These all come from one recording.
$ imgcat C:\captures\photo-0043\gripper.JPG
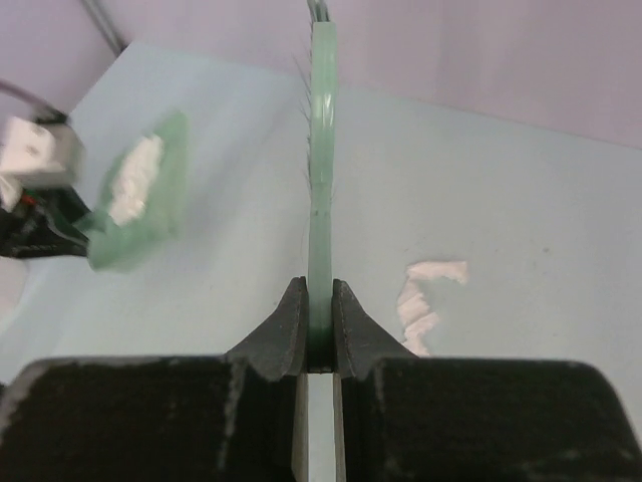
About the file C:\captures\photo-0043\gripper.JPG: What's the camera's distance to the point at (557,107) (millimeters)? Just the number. 632
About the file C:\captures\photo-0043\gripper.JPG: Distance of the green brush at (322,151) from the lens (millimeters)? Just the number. 166
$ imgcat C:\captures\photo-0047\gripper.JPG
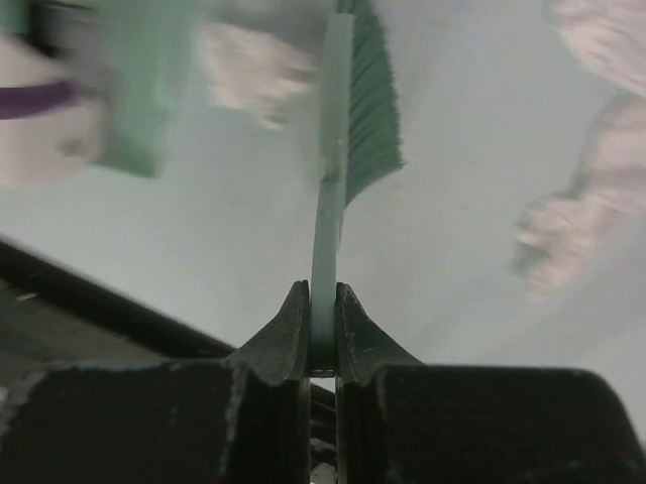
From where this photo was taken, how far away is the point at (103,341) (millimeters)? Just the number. 336
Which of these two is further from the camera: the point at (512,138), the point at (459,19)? point at (512,138)
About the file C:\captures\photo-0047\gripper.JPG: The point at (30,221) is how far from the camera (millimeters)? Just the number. 278
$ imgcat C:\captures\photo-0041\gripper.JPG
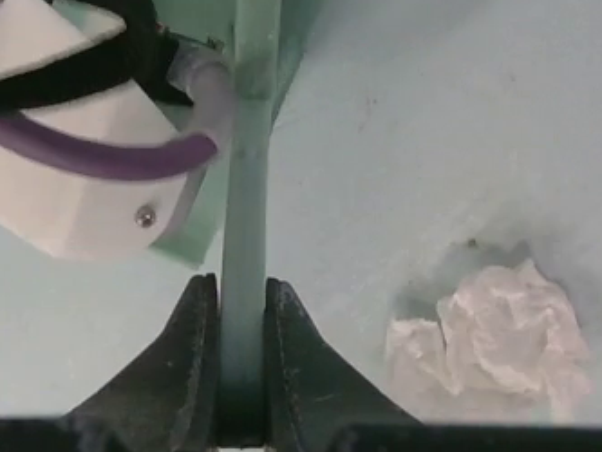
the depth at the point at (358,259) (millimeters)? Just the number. 303
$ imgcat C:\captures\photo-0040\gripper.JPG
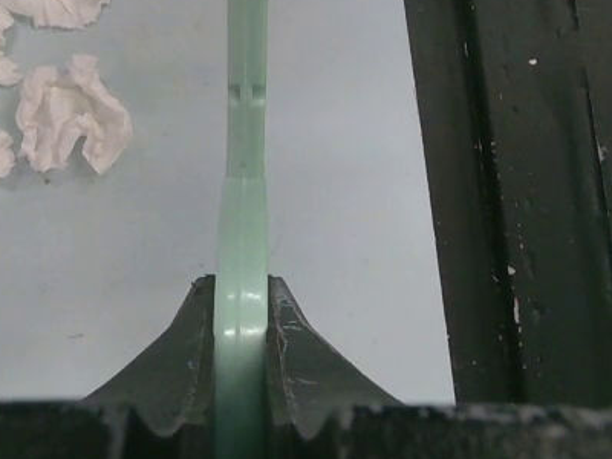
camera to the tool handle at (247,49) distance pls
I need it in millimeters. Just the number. 122
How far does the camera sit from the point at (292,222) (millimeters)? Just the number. 384
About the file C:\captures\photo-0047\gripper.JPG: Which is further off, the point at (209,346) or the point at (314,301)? point at (209,346)
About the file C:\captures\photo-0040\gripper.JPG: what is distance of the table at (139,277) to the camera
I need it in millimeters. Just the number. 386
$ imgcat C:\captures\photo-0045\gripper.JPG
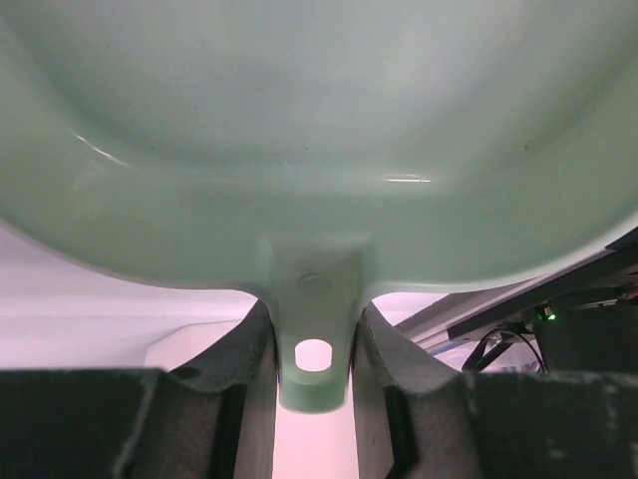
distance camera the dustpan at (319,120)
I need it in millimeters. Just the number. 96
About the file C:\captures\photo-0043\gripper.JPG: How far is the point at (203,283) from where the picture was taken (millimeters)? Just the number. 598
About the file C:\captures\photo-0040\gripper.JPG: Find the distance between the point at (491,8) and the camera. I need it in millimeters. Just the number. 378
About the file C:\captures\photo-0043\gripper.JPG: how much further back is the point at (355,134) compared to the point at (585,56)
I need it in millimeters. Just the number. 148
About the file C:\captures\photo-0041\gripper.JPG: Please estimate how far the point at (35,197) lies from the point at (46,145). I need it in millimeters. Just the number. 54
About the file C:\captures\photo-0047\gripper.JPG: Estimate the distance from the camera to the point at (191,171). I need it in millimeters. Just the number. 261
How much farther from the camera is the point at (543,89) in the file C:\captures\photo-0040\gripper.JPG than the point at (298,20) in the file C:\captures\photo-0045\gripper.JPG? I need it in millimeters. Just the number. 300
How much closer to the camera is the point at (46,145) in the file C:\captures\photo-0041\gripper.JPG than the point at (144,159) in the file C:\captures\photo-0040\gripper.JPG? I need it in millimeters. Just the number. 257
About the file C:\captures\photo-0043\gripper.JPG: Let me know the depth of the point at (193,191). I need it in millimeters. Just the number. 675
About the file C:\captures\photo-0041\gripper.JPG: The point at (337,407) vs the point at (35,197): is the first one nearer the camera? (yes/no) Yes.
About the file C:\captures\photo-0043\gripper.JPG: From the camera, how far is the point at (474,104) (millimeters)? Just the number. 687
